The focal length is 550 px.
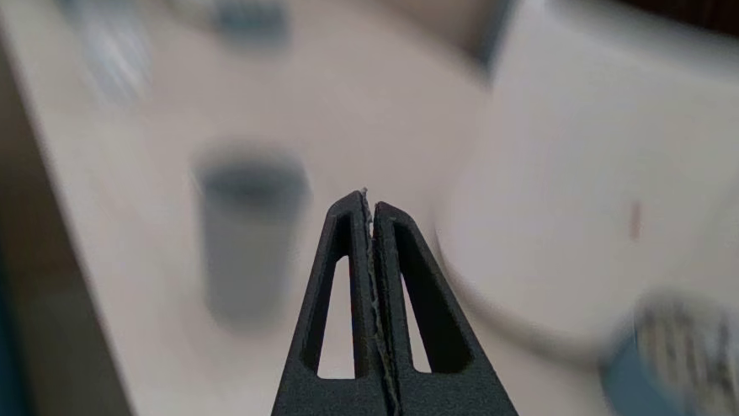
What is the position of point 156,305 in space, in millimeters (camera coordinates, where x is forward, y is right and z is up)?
(403, -163, -74)

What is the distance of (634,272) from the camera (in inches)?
15.04

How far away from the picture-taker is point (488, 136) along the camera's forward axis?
16.62 inches

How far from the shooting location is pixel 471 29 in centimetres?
161.3

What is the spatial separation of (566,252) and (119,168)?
0.421 meters

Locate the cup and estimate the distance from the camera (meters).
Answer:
(249,232), 0.342 meters

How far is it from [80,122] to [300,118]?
0.867 feet

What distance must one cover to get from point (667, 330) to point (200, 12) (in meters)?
0.848

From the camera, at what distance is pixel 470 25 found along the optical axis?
5.249ft

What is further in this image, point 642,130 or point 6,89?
point 6,89

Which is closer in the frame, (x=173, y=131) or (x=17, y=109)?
(x=173, y=131)

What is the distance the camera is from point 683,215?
354 millimetres

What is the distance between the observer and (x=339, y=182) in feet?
1.978

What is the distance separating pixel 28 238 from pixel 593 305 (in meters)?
1.363

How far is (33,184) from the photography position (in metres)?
1.231

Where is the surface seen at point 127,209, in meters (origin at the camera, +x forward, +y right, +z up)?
(0.487, -0.224, -0.001)

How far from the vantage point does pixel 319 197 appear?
570 mm

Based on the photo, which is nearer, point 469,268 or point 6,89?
point 469,268
